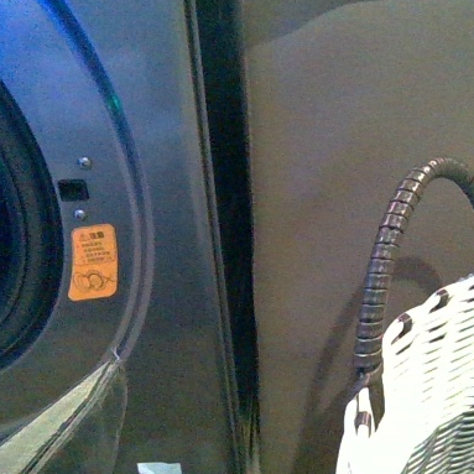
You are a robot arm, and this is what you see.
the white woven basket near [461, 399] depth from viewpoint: 35 centimetres
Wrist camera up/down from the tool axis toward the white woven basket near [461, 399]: down
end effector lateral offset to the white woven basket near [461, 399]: right by 13 centimetres
